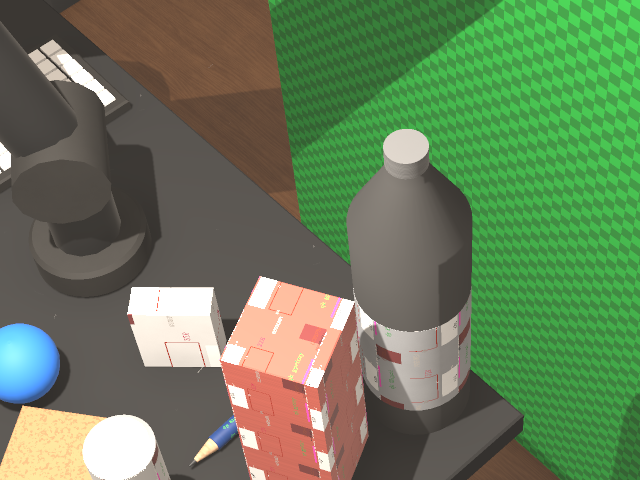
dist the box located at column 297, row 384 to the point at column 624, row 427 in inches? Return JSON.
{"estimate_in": 35.9}
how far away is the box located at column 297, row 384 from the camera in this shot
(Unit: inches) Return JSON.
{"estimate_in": 37.1}
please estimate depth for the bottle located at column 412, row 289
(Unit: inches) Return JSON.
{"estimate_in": 37.9}
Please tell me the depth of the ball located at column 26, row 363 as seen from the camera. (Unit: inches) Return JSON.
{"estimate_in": 44.6}
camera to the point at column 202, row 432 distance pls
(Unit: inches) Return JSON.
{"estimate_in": 45.2}
